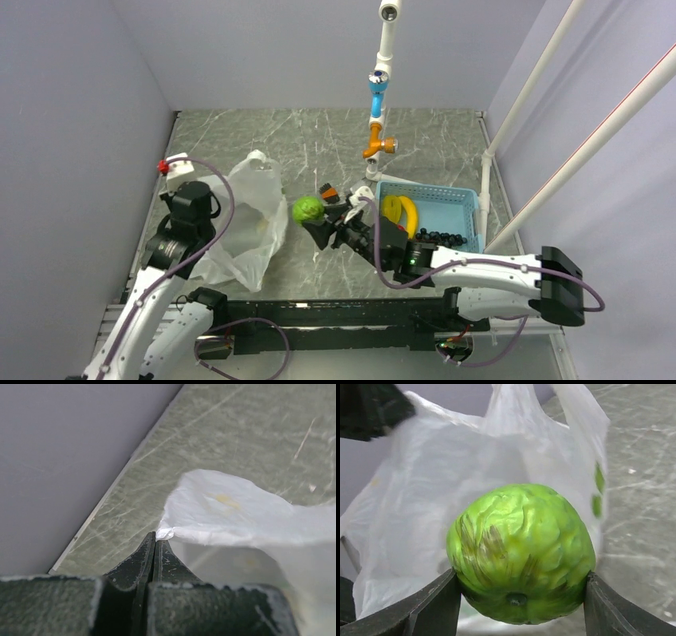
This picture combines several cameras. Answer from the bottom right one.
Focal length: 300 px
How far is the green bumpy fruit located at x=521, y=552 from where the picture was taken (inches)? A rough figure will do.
5 in
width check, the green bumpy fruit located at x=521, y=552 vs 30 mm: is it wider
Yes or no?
Yes
